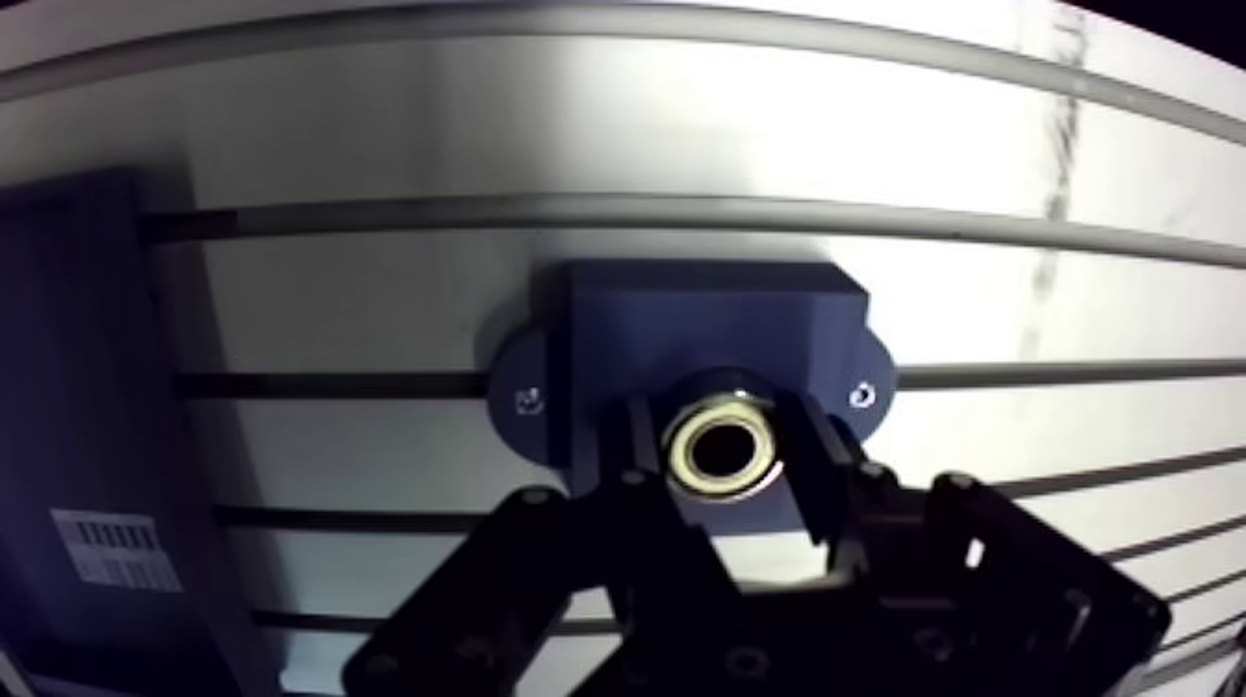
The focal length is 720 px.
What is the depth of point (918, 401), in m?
0.214
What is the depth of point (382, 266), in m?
0.183
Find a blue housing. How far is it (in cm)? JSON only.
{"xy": [696, 334], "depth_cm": 17.2}
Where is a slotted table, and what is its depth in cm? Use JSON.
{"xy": [555, 132], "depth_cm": 17.1}
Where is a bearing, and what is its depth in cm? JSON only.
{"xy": [727, 453], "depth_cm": 17.9}
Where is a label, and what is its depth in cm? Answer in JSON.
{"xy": [117, 549], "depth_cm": 21.1}
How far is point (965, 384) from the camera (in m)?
0.215
